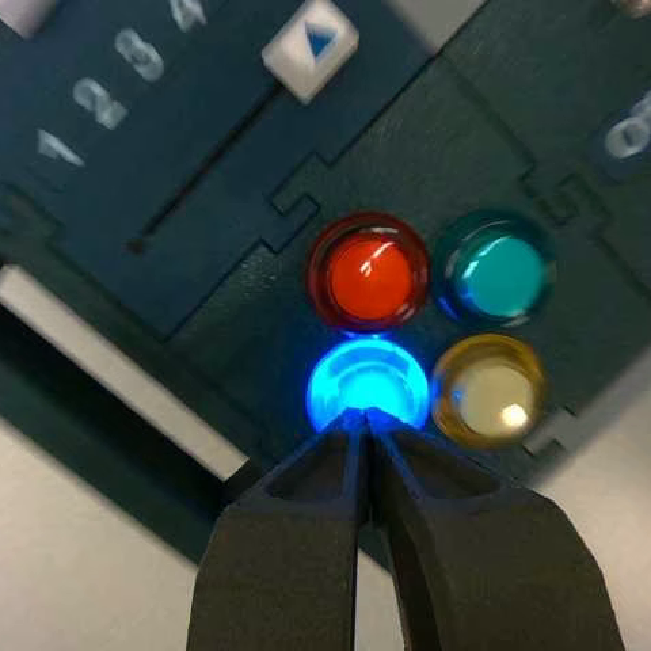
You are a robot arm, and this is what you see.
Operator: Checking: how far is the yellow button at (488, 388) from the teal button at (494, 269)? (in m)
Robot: 0.032 meters.
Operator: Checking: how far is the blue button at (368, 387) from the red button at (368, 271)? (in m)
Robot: 0.030 meters.
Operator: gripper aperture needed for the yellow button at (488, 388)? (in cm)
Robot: 2.8 centimeters.
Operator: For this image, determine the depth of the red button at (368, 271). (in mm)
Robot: 144 millimeters.
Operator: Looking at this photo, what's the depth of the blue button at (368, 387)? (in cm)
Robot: 15.2 centimeters.
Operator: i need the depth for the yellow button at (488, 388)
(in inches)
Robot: 6.1 inches.
